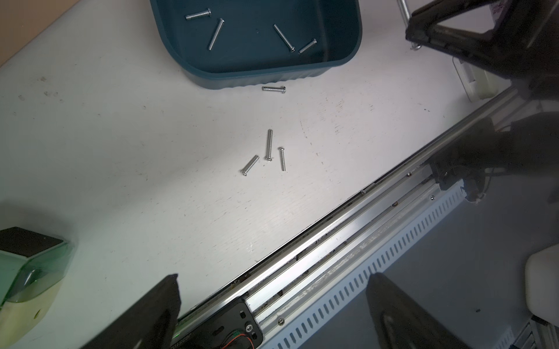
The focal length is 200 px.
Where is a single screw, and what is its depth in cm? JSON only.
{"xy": [274, 89], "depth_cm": 28.8}
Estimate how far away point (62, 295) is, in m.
0.217
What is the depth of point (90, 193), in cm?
22.5
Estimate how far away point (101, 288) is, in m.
0.228
